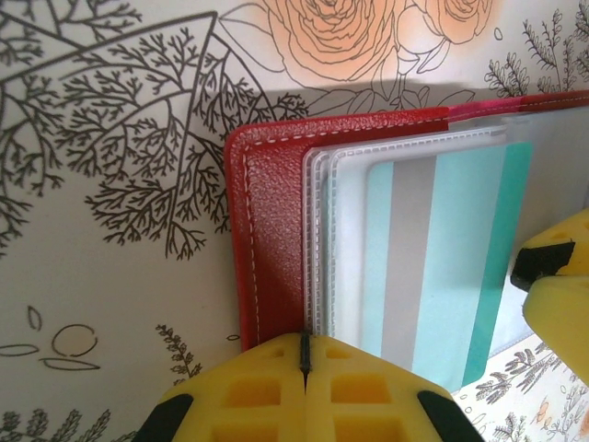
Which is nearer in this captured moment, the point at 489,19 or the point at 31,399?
the point at 31,399

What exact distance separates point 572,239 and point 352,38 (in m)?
0.10

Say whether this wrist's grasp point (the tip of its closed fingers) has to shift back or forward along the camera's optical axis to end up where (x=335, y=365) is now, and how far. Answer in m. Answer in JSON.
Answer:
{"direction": "back", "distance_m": 0.020}

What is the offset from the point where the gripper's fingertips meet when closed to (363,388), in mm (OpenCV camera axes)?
(11, -1, -22)

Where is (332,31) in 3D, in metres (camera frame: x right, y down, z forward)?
(0.008, -0.042, 0.079)

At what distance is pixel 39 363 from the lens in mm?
67

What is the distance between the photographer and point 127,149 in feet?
0.21

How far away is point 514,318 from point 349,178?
0.12m

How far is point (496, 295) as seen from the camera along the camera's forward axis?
12.1 centimetres

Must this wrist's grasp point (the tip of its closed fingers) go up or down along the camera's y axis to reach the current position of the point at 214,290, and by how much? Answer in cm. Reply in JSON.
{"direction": "up", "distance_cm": 1.9}

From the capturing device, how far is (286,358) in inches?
3.04

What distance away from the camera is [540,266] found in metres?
0.12

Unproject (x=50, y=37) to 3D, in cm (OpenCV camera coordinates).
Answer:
(-3.9, -2.9, 5.5)

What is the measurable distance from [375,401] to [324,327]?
2.4cm

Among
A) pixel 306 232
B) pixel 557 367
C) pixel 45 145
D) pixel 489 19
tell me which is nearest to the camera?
pixel 45 145

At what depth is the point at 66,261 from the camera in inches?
2.55

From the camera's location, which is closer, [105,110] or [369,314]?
[105,110]

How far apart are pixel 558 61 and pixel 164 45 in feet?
0.44

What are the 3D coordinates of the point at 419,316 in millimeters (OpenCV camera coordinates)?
(35, 27, 104)

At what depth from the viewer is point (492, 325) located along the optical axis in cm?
12.6

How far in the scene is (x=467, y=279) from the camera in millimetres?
110

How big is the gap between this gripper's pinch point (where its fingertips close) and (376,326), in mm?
21

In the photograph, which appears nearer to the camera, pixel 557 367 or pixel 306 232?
pixel 306 232

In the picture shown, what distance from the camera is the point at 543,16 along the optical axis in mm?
115

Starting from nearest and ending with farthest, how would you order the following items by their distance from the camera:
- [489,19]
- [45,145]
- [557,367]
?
[45,145] < [489,19] < [557,367]

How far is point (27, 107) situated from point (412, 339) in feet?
0.35
